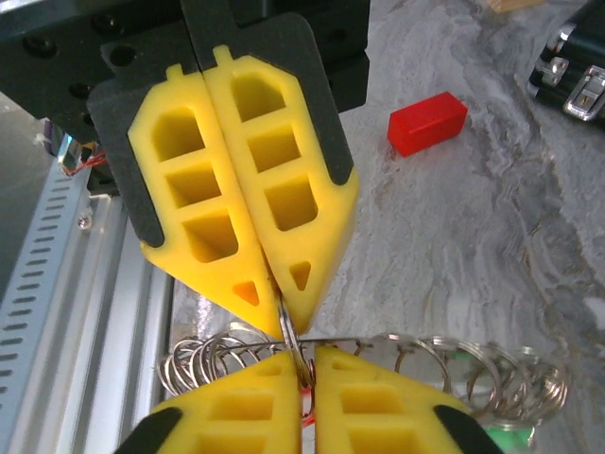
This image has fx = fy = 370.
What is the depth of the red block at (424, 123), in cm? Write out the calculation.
Physical span ≈ 7.0 cm
Endpoints: (387, 139), (466, 107)
Span in pixels = √((466 − 387)² + (139 − 107)²) = 85 px
Distance from the camera = focal length × physical span ÷ span in pixels = 370 × 7.0 ÷ 85 = 30.5 cm
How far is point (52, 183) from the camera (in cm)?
34.8
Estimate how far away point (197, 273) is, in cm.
8.2
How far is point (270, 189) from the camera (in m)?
0.081
